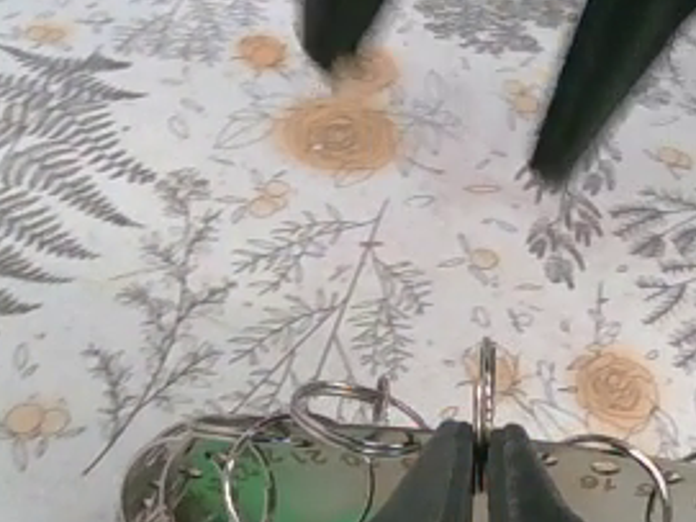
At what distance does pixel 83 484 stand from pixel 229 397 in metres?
0.05

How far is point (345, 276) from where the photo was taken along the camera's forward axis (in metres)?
0.33

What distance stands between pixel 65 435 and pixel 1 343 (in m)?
0.04

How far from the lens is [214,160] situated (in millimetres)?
362

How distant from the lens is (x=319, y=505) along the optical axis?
17.8 centimetres

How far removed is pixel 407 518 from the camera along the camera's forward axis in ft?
0.34

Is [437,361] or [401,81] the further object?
[401,81]

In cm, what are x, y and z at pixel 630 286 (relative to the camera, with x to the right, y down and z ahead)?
(9.6, 0.9, 33.1)

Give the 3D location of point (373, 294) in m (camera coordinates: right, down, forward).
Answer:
(0.009, 0.011, 0.323)

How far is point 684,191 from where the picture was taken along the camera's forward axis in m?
0.37

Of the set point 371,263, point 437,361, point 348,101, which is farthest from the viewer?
point 348,101

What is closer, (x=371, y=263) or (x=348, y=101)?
(x=371, y=263)

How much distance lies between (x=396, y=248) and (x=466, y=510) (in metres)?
0.23

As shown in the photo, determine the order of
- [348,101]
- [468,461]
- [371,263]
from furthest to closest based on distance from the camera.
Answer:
[348,101], [371,263], [468,461]

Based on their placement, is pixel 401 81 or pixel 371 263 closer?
pixel 371 263

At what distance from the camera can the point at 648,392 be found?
0.987ft

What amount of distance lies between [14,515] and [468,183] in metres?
0.18

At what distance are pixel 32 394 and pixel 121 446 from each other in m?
0.03

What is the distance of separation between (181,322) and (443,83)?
154 millimetres

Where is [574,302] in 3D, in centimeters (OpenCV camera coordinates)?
(7.5, 1.4, 32.5)

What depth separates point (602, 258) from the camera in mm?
340

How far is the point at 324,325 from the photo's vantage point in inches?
12.33

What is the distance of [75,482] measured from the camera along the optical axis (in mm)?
273
